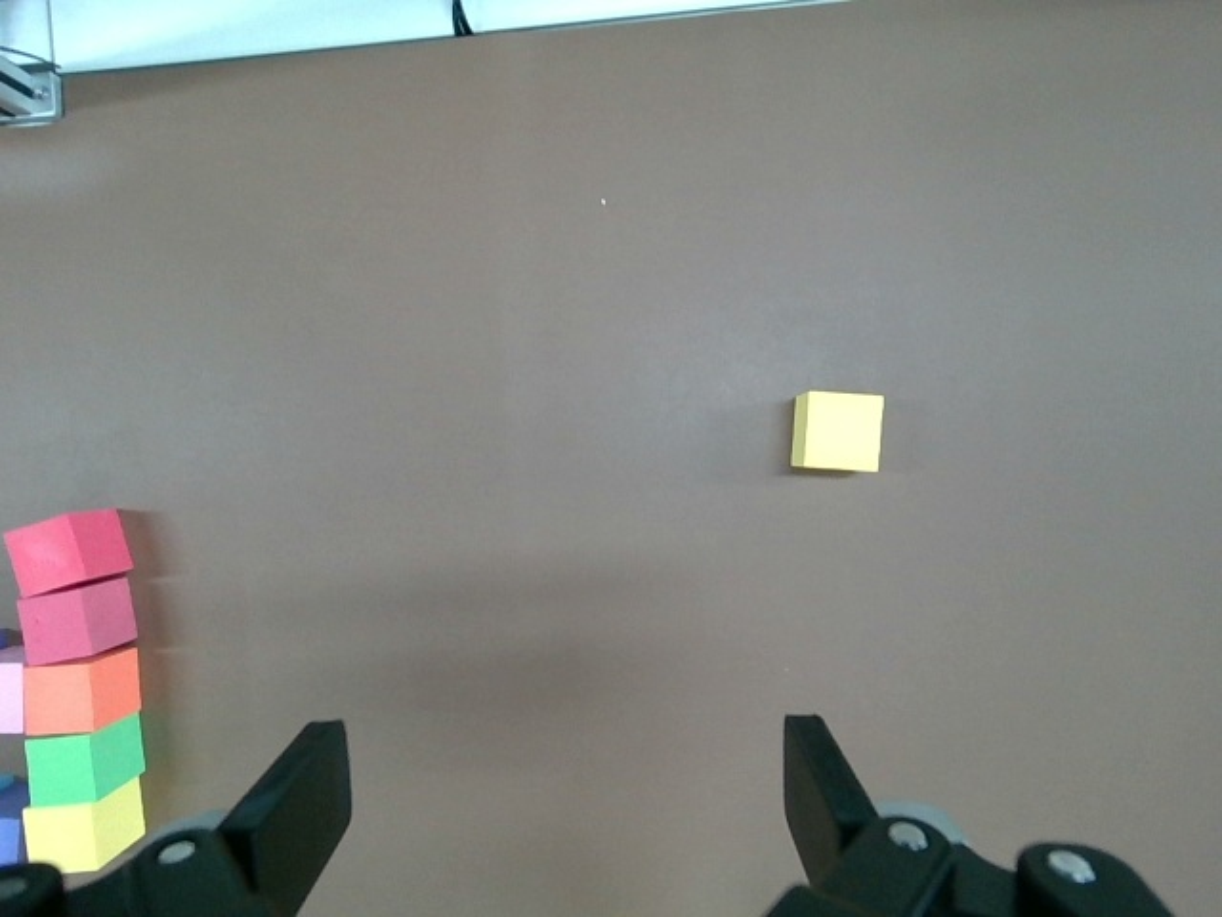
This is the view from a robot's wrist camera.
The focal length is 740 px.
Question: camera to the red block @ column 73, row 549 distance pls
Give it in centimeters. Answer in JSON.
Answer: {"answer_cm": 63.4}

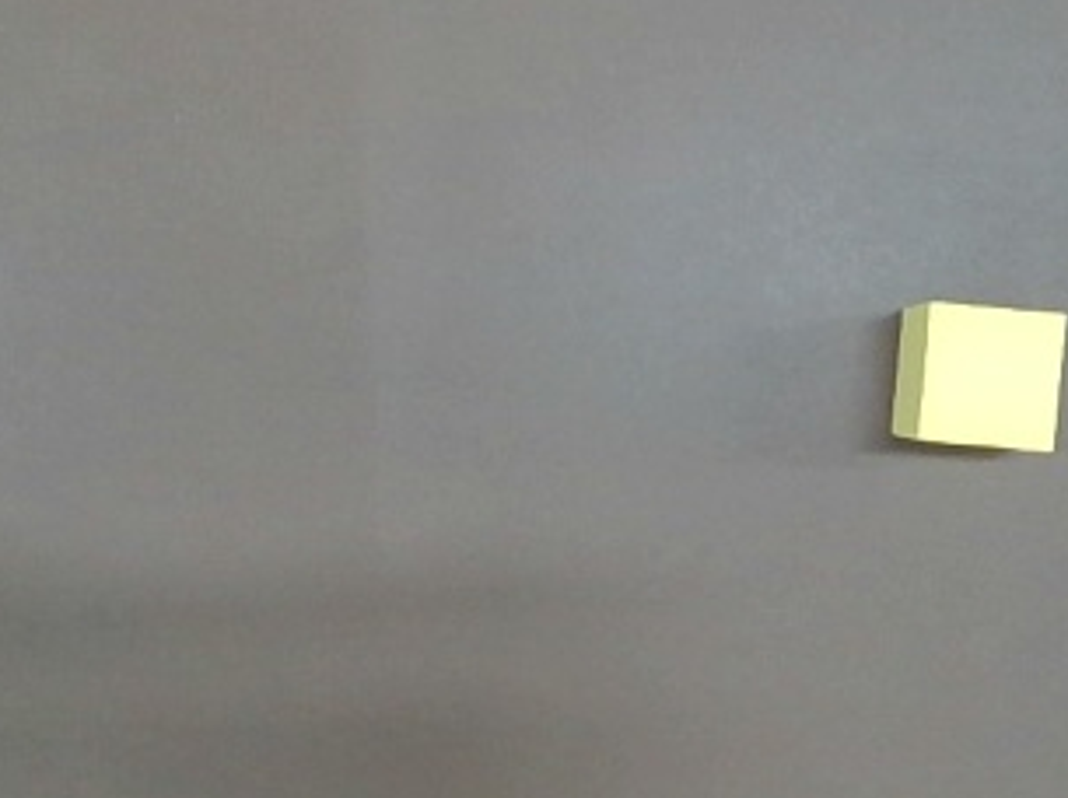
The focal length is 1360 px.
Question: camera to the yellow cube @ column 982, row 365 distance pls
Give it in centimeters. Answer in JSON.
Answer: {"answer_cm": 60.1}

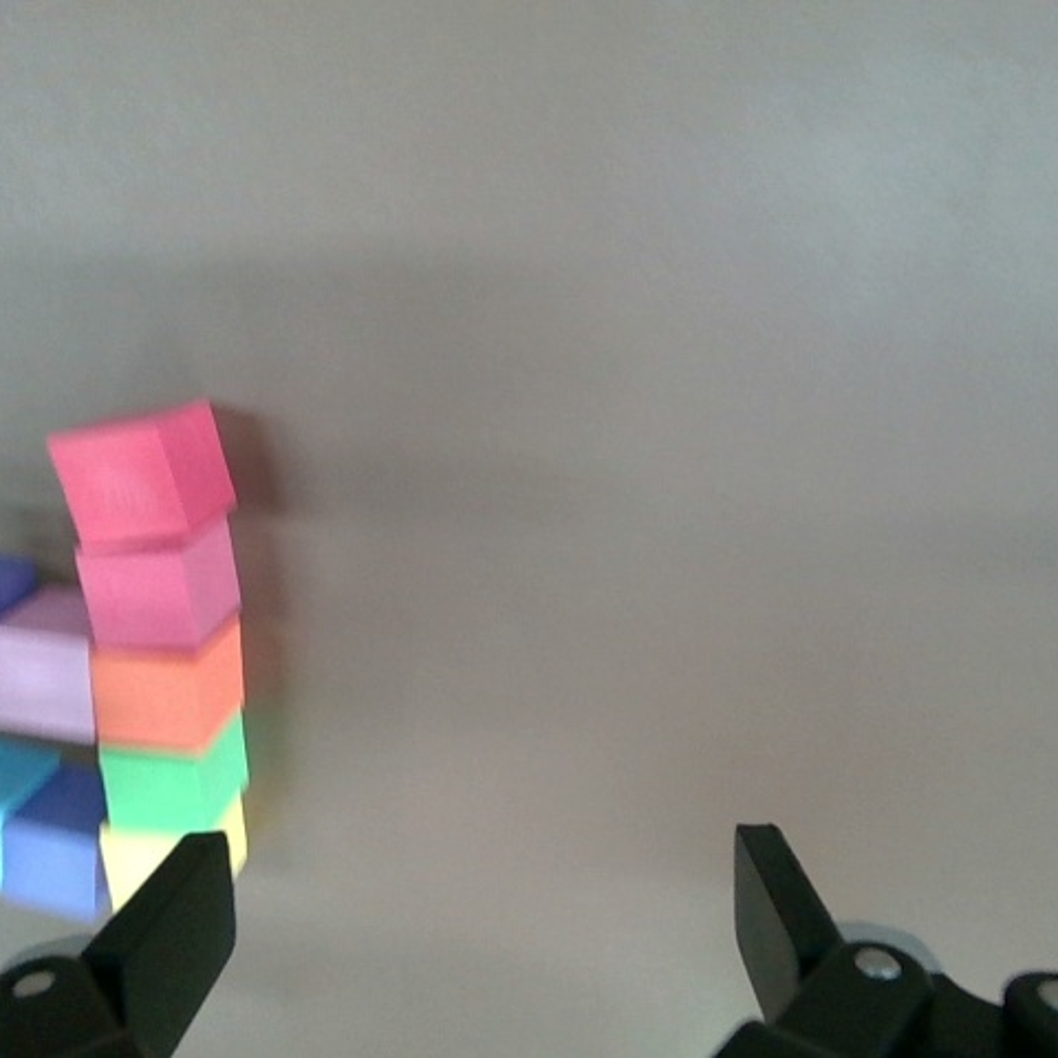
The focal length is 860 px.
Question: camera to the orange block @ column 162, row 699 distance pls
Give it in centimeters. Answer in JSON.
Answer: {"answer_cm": 47.2}

